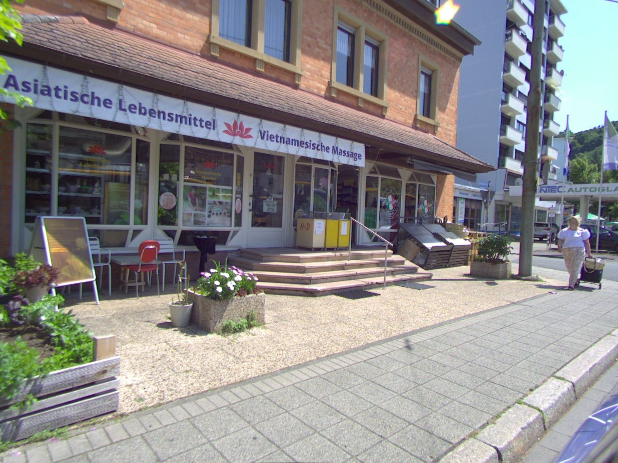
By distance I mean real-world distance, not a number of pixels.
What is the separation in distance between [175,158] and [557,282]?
35.6 feet

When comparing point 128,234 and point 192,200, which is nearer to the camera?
point 128,234

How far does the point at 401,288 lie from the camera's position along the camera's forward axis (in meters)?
7.66

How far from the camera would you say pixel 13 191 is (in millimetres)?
5419

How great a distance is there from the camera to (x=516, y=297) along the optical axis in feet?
24.2

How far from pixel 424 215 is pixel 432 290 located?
262 inches

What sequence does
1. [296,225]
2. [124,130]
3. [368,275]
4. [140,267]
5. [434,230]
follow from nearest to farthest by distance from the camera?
[140,267] → [124,130] → [368,275] → [296,225] → [434,230]

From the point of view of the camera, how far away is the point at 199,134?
18.9 feet

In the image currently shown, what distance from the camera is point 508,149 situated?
36246mm

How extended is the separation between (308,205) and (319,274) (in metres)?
2.65

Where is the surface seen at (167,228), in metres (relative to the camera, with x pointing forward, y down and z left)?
(6.92, -0.05, 2.59)

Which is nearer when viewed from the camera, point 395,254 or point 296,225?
point 296,225

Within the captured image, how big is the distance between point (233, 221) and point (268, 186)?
1.36 metres

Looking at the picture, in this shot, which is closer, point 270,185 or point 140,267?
point 140,267

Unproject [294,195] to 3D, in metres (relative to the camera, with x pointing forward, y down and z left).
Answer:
(8.95, -0.82, 0.35)

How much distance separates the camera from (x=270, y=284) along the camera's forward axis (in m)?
6.59

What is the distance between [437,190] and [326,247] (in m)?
6.56

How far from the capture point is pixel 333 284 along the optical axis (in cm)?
684

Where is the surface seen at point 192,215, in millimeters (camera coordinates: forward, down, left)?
(7144, -292, 2204)

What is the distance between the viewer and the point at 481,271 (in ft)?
33.2

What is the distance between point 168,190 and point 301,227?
10.1 feet

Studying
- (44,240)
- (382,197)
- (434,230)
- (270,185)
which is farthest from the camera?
(382,197)

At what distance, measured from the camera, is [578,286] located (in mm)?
9142
